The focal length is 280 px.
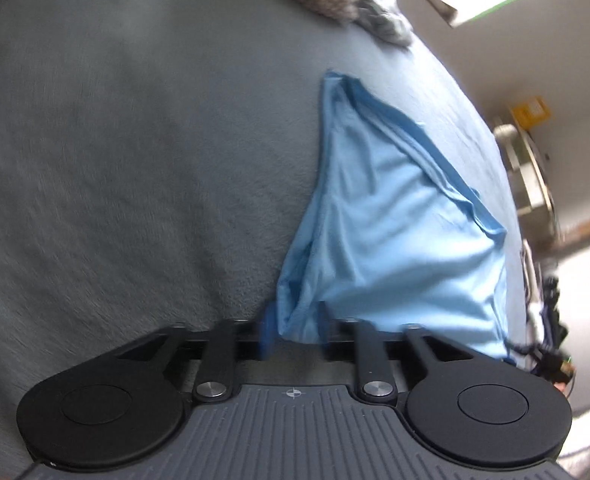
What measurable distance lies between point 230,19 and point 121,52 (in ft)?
0.422

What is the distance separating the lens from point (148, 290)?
0.131m

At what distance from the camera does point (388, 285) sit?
0.659 ft

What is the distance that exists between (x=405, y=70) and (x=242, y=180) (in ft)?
1.623

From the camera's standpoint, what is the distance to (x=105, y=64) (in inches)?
5.21

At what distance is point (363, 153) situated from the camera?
0.844 ft

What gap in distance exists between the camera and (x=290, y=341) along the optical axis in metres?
0.173

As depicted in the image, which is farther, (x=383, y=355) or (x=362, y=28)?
(x=362, y=28)

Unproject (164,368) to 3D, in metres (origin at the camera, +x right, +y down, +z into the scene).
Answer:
(-0.036, 0.035, 0.067)

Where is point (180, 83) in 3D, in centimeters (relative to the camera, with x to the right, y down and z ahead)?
(-8.1, -11.0, 16.6)

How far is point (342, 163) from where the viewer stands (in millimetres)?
237

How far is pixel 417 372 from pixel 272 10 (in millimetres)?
380

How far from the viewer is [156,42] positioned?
0.523 feet

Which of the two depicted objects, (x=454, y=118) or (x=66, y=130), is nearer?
(x=66, y=130)

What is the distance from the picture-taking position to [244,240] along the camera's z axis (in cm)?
17.0

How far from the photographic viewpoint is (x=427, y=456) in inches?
1.55

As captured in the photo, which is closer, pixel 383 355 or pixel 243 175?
pixel 383 355

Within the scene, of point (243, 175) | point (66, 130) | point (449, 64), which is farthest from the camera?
point (449, 64)

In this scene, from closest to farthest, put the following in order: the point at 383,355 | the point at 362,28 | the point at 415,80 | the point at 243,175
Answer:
the point at 383,355 < the point at 243,175 < the point at 362,28 < the point at 415,80

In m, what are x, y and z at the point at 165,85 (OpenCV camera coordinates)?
(-0.089, -0.106, 0.158)

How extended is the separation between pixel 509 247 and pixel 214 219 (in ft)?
2.547

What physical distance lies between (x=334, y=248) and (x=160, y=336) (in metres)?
0.134

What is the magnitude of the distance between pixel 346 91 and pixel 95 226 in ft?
0.886
